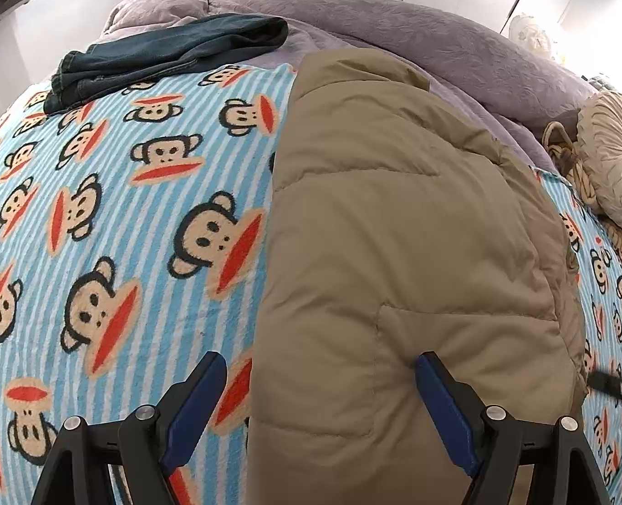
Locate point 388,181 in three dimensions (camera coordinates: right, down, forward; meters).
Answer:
(0.039, -0.037, 0.137)

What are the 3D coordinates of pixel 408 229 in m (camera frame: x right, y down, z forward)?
(0.045, -0.011, 0.125)

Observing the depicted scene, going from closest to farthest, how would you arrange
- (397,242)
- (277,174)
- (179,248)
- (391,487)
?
(391,487) < (397,242) < (277,174) < (179,248)

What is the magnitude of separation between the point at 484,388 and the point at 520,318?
0.144 feet

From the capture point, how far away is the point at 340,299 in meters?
0.110

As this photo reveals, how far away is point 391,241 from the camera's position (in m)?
0.122

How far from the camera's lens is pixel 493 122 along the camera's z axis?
20.01 inches

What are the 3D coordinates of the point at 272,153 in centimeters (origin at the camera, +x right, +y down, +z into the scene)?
(-4.1, -10.7, 28.5)

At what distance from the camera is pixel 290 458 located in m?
0.085

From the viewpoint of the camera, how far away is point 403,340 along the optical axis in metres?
0.105

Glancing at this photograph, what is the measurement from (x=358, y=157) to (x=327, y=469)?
0.148m

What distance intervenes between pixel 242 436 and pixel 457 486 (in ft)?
0.462

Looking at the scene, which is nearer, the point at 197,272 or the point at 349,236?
the point at 349,236

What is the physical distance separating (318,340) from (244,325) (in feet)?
0.355

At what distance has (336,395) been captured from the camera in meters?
0.093

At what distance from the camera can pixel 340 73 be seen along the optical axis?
19.0cm

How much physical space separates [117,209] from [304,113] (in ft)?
0.621

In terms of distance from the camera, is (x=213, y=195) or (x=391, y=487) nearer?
(x=391, y=487)

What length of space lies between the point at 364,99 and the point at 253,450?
8.16 inches

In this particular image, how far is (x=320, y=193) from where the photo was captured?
137 mm

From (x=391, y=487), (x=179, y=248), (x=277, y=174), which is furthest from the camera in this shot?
(x=179, y=248)

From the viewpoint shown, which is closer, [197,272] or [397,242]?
[397,242]

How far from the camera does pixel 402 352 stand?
0.103 meters
